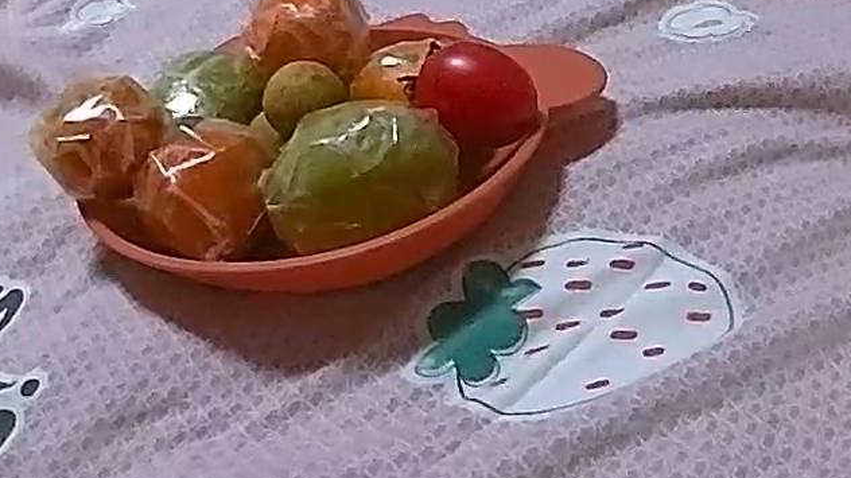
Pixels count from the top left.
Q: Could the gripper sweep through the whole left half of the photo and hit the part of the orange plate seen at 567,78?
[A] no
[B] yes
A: [A] no
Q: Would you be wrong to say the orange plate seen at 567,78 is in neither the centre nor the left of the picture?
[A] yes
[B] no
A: [B] no
